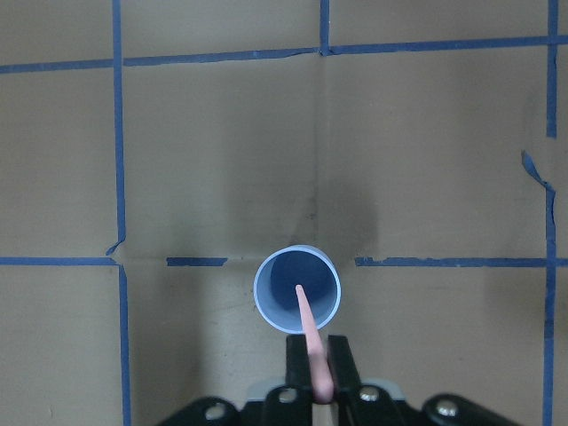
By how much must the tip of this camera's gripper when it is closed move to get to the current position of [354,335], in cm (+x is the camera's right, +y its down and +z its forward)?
(6.4, 8.3, 31.1)

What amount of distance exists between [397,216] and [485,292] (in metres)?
0.128

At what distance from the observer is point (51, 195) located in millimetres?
508

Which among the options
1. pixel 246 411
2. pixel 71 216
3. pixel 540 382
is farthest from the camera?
pixel 71 216

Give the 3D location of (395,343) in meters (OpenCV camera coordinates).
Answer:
(0.120, 0.152, 0.465)

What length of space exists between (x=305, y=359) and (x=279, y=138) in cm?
36.1

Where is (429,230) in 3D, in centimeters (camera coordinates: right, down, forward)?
(15.6, 2.2, 45.7)

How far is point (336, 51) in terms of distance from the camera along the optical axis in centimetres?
46.1

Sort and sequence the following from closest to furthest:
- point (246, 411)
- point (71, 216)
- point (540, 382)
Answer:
1. point (246, 411)
2. point (540, 382)
3. point (71, 216)

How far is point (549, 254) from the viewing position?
1.452 feet

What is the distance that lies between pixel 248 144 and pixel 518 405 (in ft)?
1.384

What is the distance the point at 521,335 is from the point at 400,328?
0.130m

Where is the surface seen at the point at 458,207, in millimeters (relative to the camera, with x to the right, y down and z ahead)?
(187, -3, 452)

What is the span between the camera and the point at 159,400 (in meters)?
0.502

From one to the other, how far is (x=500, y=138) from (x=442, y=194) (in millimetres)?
86

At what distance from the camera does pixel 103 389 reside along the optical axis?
0.510m

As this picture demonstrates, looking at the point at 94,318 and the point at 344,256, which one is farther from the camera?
the point at 94,318

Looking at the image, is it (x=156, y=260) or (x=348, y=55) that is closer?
(x=348, y=55)

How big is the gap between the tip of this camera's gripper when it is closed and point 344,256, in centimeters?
31.3

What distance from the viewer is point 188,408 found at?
10.8 centimetres

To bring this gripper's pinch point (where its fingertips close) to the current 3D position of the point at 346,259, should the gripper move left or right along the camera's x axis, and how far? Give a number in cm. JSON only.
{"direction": "right", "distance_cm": 5.5}

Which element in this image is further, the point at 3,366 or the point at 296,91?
the point at 3,366

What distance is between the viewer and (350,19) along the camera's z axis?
1.504 feet

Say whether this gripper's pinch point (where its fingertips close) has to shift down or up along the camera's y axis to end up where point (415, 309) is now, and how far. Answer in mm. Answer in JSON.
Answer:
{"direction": "down", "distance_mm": 51}

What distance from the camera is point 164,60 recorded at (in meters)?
0.484

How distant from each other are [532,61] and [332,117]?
0.220m

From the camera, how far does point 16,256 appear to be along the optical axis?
517 mm
